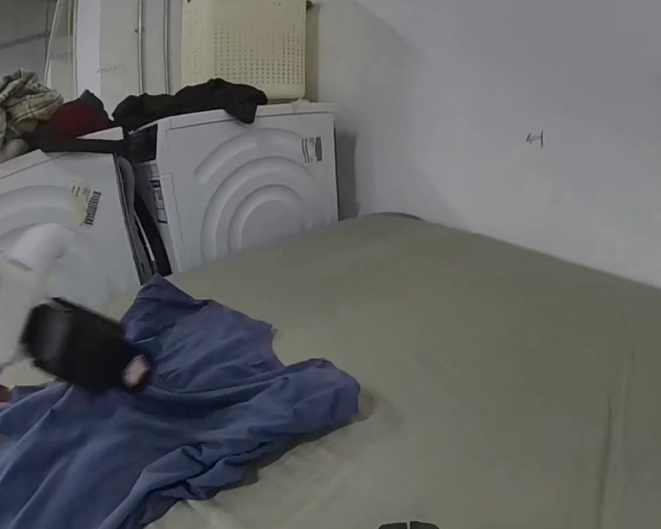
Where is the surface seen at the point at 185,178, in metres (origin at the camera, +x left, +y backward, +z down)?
(0.357, -0.943, -0.220)

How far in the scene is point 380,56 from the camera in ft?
3.85

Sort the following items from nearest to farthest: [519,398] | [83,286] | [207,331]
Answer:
[519,398] → [207,331] → [83,286]

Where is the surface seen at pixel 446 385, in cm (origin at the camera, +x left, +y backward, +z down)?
(-11.8, -37.8, 12.3)

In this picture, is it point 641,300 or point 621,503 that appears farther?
point 641,300

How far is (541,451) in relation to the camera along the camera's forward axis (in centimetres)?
27.3

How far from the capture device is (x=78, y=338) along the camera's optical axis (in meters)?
0.25

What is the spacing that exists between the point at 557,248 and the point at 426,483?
806 millimetres

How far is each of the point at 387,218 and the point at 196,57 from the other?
0.82 m

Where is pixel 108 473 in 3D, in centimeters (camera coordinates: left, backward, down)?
(22.3, -30.6, 18.0)

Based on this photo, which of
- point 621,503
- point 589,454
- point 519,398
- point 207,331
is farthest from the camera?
point 207,331

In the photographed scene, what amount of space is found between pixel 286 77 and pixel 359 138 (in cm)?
33.6

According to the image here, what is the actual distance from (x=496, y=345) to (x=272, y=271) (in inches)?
17.81

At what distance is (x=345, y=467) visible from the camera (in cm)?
29.0

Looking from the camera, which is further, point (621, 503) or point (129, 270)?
point (129, 270)

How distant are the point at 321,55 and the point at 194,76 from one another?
1.514 feet

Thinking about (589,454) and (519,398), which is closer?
(589,454)

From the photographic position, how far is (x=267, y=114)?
1.05 metres

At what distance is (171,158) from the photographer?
90.3cm

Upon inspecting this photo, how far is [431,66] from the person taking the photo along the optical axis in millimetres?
1047

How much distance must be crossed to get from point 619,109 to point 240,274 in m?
0.88

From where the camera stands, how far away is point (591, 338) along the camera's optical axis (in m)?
0.44

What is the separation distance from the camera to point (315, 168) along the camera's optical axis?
3.929 ft
